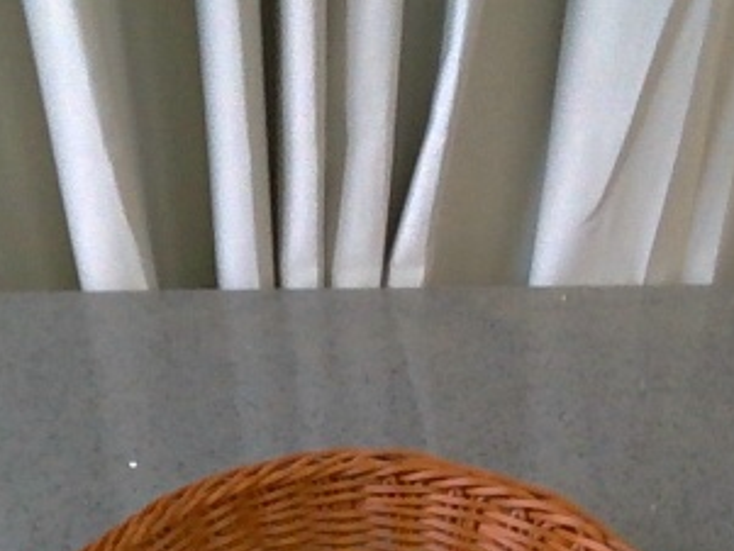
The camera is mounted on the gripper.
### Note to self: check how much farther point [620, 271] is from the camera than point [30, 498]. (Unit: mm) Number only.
189

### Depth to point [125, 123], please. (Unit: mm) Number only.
634

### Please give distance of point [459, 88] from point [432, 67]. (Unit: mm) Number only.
25

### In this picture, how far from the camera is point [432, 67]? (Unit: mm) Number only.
612

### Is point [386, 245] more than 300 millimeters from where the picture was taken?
yes

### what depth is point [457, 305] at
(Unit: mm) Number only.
652

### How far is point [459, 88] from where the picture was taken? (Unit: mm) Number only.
600

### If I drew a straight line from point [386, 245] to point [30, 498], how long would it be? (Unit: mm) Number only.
299

